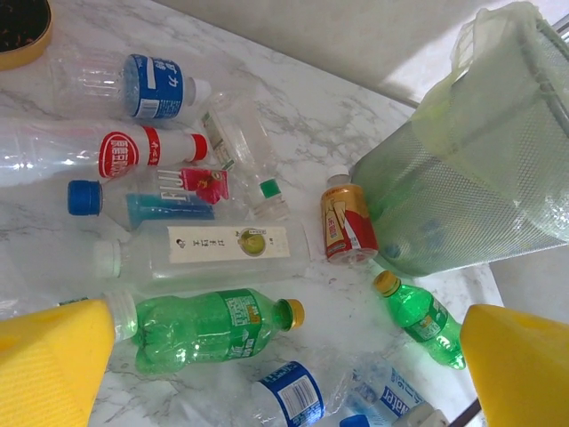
Would a 30 centimetres advance of the TCP along its approach vector fall short of the green bottle seen at 216,326? No.
On which side, left or right, of the fingers is the blue cap seen at 84,193? Left.
I need to point straight at the green bottle seen at 216,326. How much left/right, how much up/down? Left 5.9 centimetres; down 15.2 centimetres.
